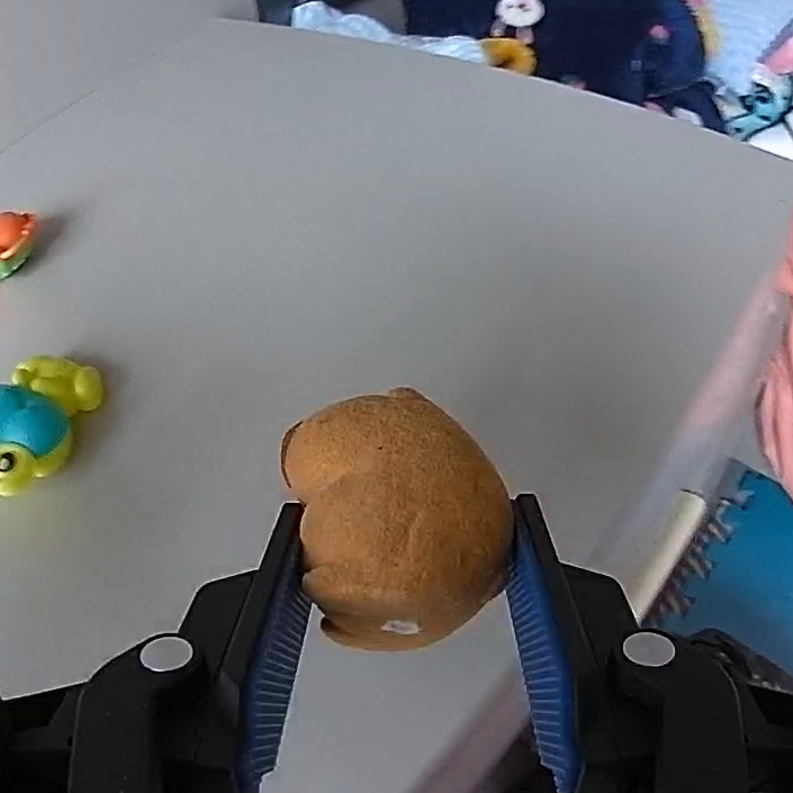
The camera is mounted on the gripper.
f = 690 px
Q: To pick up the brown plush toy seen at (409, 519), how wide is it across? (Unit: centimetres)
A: 3.3 centimetres
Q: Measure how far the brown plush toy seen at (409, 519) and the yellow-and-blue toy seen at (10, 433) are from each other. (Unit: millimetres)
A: 195 millimetres
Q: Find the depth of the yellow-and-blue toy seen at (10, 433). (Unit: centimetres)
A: 22.6 centimetres
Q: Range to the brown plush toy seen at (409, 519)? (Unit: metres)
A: 0.099 metres
